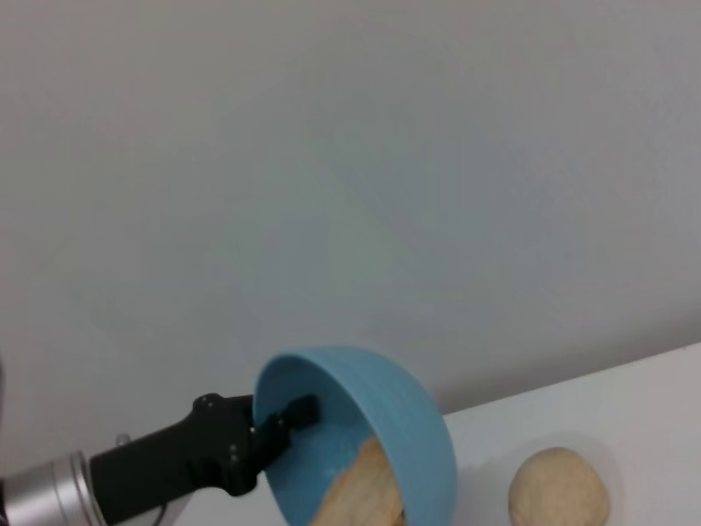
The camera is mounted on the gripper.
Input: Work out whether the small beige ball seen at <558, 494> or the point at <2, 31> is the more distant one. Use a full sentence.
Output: Comparing the small beige ball seen at <558, 494> with the point at <2, 31>, the object at greater depth is the point at <2, 31>.
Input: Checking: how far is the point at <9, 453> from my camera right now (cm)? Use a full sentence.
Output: From where the picture was taken, the point at <9, 453> is about 105 centimeters away.
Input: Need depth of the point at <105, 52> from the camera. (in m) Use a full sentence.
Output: From where the picture was taken, the point at <105, 52> is about 0.54 meters away.
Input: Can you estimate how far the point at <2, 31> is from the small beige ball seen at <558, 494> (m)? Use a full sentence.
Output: The straight-line distance between the small beige ball seen at <558, 494> and the point at <2, 31> is 0.56 meters.
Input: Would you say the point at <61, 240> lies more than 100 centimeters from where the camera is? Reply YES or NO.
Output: NO
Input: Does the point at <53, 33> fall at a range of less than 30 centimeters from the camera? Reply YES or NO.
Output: NO
